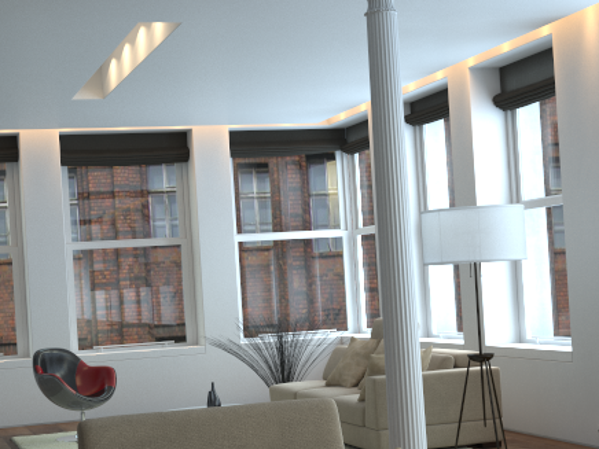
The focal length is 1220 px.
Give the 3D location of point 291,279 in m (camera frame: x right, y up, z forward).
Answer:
(-0.09, -0.61, 13.59)

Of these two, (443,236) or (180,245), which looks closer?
(443,236)

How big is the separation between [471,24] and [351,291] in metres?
5.76

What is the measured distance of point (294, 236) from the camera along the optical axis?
13616 millimetres

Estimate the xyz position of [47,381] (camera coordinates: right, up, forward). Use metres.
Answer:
(-2.20, -1.36, 10.48)

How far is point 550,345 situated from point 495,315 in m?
0.65

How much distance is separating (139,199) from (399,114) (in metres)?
7.45

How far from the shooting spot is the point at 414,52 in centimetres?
942

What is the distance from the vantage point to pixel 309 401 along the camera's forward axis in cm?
367

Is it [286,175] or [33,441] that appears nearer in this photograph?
[33,441]

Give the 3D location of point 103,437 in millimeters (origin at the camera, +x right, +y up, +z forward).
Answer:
(-558, -607, 3433)

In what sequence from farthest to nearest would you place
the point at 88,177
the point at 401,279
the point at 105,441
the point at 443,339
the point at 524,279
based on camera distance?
the point at 88,177
the point at 443,339
the point at 524,279
the point at 401,279
the point at 105,441

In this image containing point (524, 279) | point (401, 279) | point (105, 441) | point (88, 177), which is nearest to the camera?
point (105, 441)

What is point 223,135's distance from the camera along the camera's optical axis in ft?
43.0

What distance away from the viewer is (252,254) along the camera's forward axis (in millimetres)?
13455

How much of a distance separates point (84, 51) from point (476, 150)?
3.52m

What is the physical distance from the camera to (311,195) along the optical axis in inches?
542

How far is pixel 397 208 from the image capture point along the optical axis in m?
5.98

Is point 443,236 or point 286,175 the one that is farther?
point 286,175

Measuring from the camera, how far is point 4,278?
1258 centimetres

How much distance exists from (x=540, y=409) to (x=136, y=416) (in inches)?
251

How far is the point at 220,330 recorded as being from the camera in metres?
12.9

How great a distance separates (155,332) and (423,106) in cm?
378
